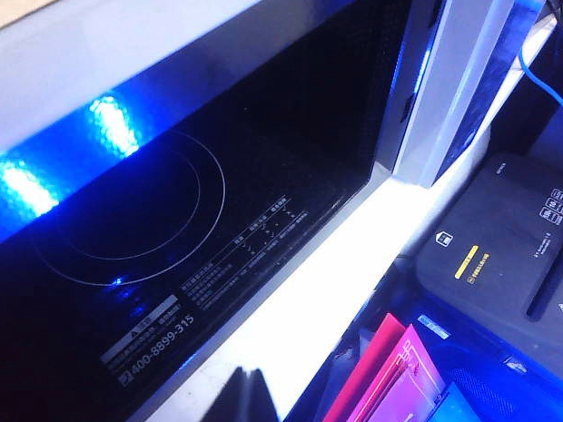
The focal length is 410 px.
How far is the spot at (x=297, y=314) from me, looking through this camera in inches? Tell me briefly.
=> Depth: 13.0 in.
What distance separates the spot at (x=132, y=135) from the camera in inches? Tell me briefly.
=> About 5.0 in.
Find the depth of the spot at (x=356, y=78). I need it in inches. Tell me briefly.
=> Roughly 11.1 in from the viewpoint.
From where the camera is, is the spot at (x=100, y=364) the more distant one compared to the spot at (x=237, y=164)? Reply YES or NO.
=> NO
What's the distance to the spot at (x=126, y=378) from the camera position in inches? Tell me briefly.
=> 10.9 in or so.
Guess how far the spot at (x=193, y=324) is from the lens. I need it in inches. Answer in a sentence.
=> It's roughly 11.7 in from the lens.
